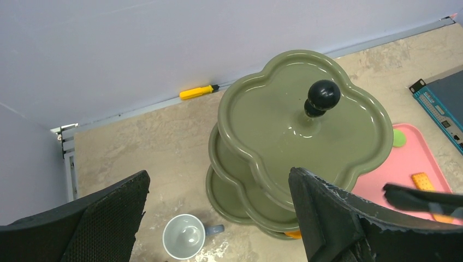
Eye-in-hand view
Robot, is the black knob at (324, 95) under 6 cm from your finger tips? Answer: No
